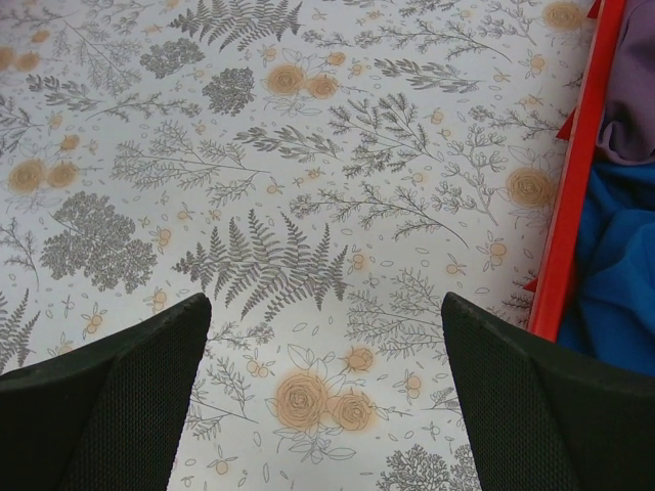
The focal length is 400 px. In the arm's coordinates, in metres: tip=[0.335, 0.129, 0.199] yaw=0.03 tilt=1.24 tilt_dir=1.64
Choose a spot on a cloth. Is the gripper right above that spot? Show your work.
Cloth: at (626, 137)
Spot straight below the gripper: (353, 356)
Error right in the picture ≈ 0.201 m
Error up in the picture ≈ 0.140 m
Picture right, in the arm's axes = (cos(yaw), sin(yaw)) = (cos(0.03), sin(0.03)) = (1.000, 0.030)
Picture up, in the arm's axes = (-sin(yaw), cos(yaw)) = (-0.030, 1.000)
Move = error right × picture right + error up × picture up = 0.201 × (1.000, 0.030) + 0.140 × (-0.030, 1.000) = (0.197, 0.146) m
New position = tip + move = (0.335, 0.129) + (0.197, 0.146) = (0.532, 0.275) m
Length of the move = √(0.197² + 0.146²) = 0.245 m
Lined up (within 0.02 m)? 0.245 ≥ 0.02, so no
